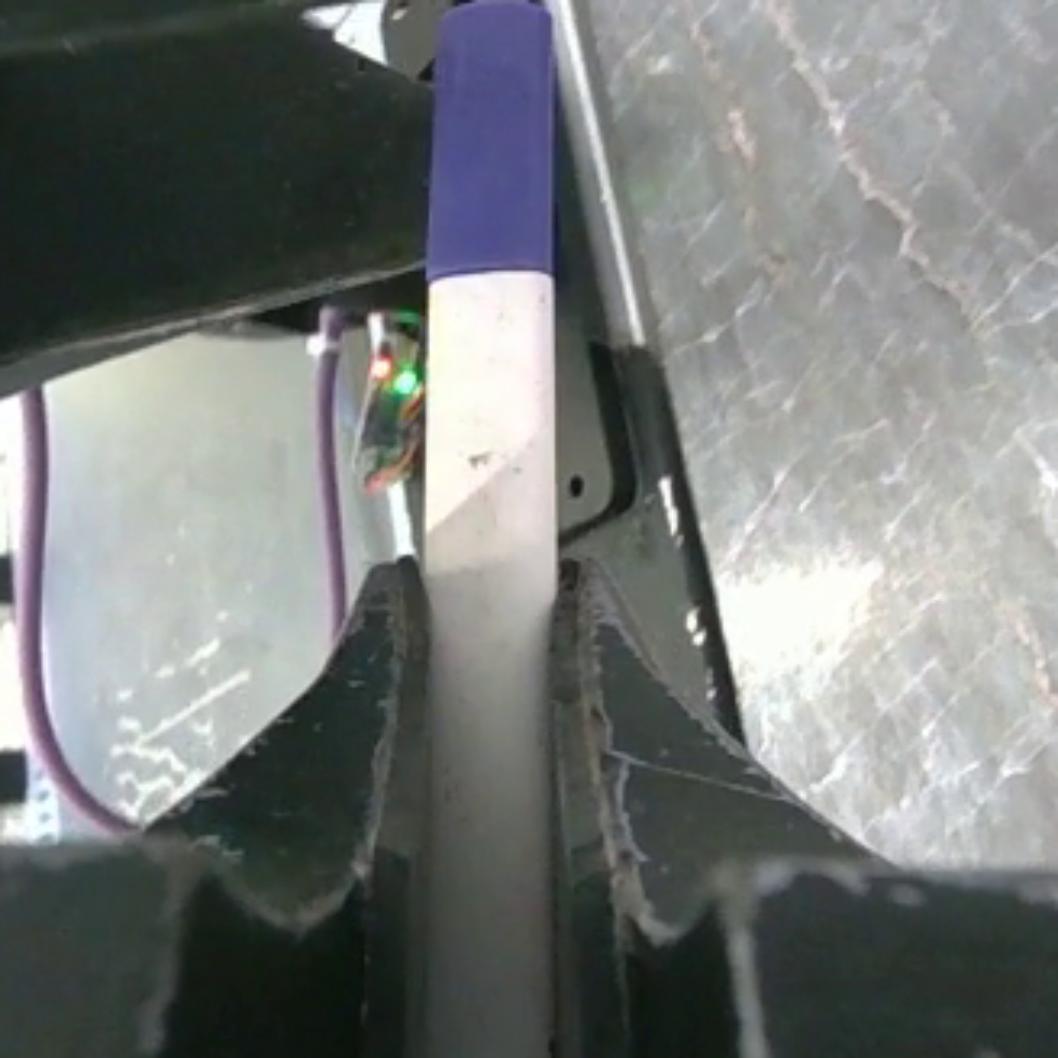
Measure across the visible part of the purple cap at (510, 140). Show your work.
Real span: about 1.3 cm
Edge pixels: (433, 140), (553, 140)
Span in pixels = 553 - 433 = 120 px
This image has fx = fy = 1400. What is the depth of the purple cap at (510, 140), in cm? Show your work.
Distance from the camera = focal length * real span / span in pixels = 1400 * 1.3 / 120 = 15.2 cm
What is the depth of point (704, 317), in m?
0.356
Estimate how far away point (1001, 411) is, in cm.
28.7
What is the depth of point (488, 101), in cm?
15.0
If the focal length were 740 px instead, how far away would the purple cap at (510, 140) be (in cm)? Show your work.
Distance from the camera = focal length * real span / span in pixels = 740 * 1.3 / 120 = 8.0 cm
